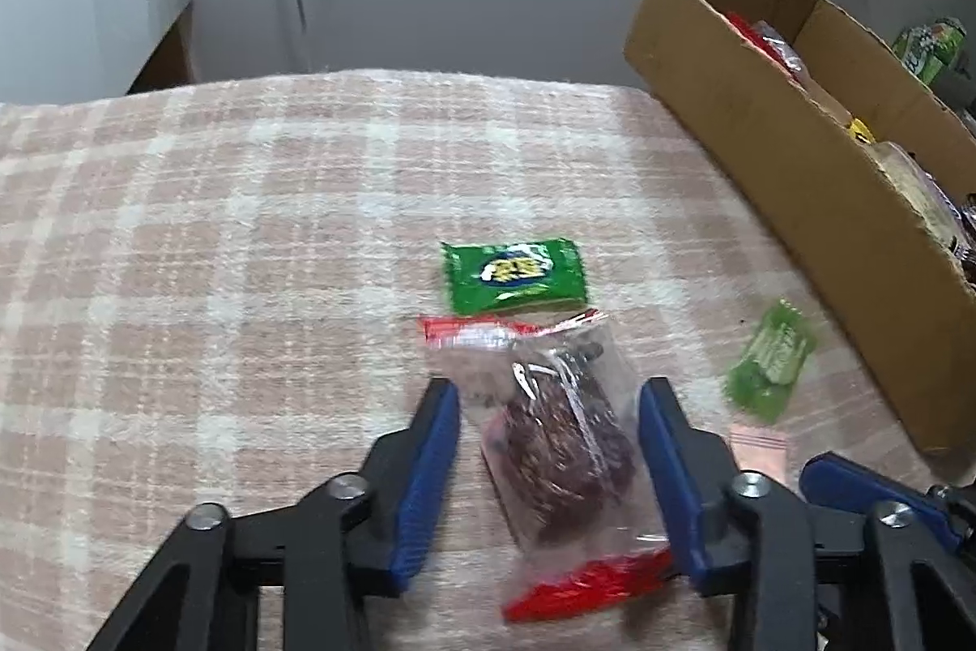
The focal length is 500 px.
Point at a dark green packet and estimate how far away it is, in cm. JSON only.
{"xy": [513, 276], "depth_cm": 15.0}
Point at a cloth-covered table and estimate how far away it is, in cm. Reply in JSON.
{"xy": [153, 251], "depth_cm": 12.6}
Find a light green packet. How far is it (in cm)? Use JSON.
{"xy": [770, 361], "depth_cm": 15.7}
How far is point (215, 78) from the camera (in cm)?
53.1
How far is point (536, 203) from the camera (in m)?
0.18
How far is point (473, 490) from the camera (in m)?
0.12
